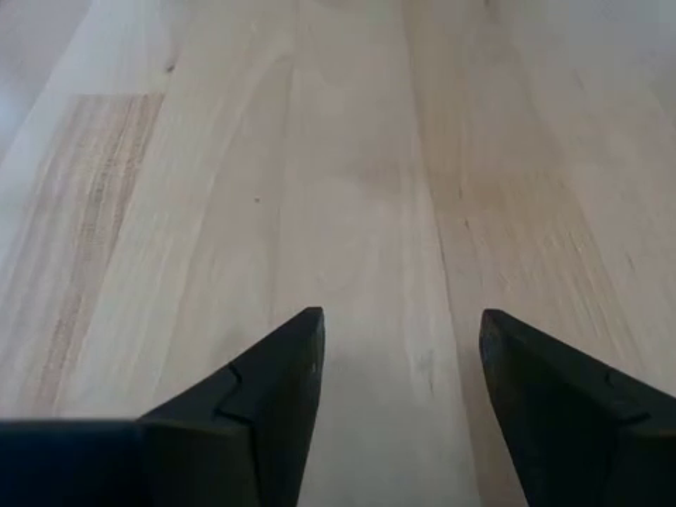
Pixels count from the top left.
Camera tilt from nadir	35°
